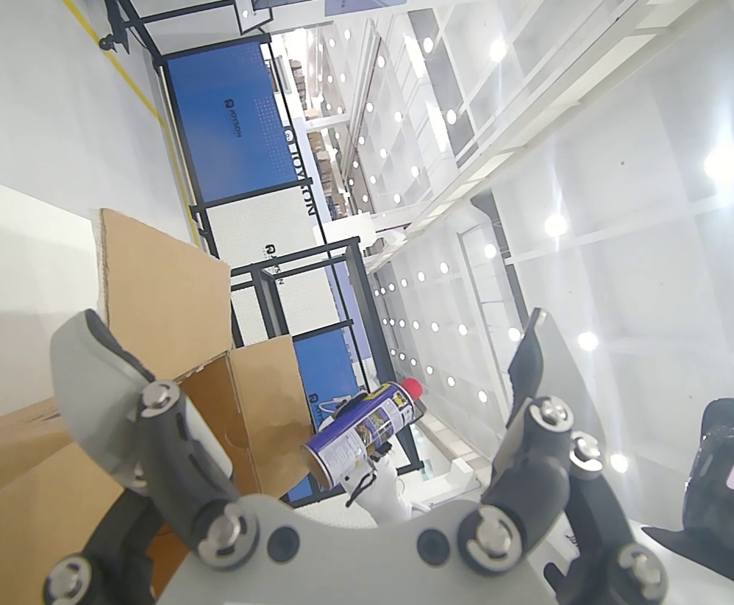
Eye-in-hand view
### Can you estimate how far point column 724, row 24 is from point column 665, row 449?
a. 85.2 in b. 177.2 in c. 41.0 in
b.

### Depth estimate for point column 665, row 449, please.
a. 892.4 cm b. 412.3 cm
b.

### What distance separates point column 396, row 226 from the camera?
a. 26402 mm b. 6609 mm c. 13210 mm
b.

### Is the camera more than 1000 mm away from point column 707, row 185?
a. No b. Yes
b.

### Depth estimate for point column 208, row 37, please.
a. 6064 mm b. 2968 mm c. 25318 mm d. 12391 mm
b.

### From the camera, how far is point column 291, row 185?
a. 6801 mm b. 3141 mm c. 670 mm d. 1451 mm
b.

